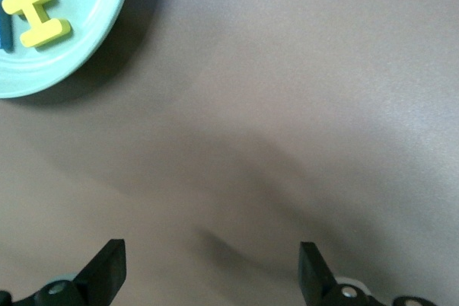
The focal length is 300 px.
- What advance is still needed to bring the fingertips level with the yellow letter? I need it in mm. No need to be exact.
- 21 millimeters
- Give me the in-plane correction for aiming the gripper at the yellow letter. I need it in mm. No need to be exact.
- Left 112 millimeters and up 145 millimeters
